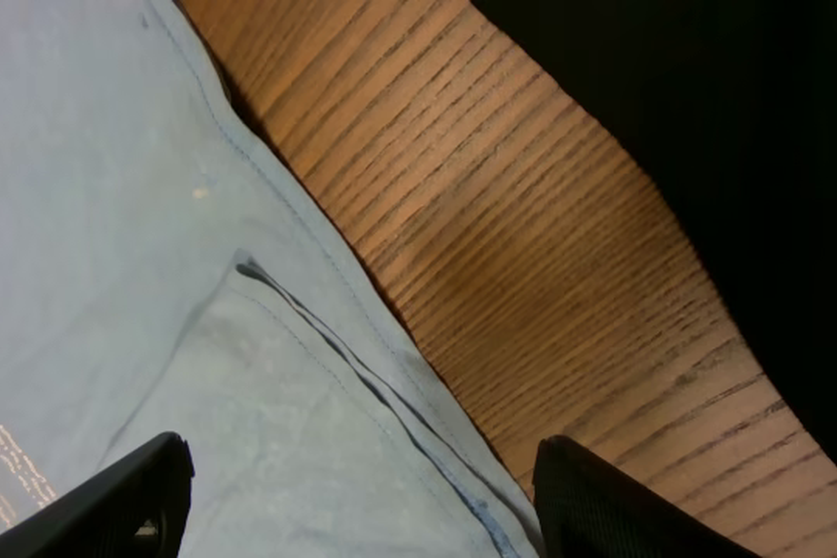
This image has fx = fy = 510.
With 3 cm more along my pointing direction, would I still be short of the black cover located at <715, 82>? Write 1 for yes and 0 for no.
1
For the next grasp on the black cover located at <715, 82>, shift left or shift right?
To grasp the black cover located at <715, 82>, the jaws have to slide right.
